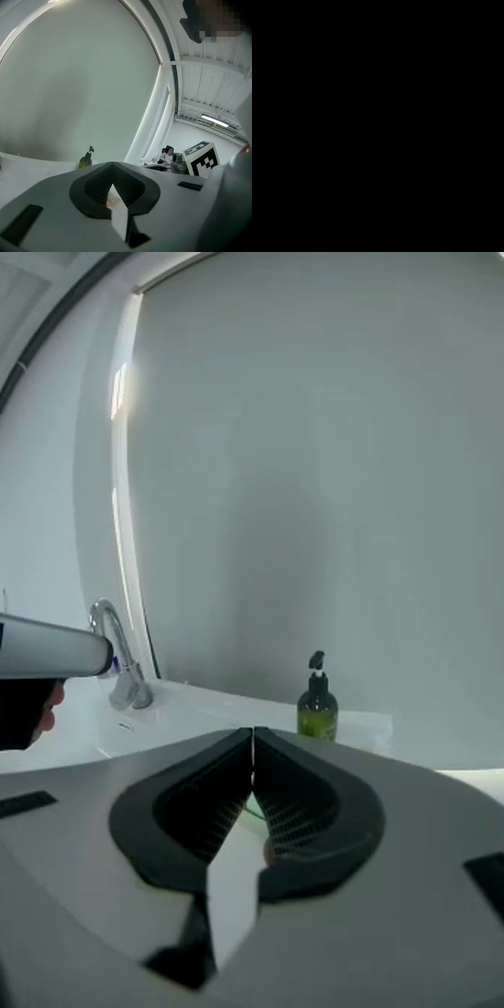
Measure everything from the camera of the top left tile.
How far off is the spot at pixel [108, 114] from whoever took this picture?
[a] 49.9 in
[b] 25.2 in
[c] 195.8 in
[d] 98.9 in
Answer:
b
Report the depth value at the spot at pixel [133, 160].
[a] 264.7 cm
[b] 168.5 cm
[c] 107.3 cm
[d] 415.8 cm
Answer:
c
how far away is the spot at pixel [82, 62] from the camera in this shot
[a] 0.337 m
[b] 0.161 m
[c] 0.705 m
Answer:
a
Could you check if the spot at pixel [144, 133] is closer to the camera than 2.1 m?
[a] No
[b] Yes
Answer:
b
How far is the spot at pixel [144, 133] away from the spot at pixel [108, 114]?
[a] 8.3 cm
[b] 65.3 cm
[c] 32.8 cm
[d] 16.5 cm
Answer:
b
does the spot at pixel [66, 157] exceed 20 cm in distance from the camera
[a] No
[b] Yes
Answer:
b
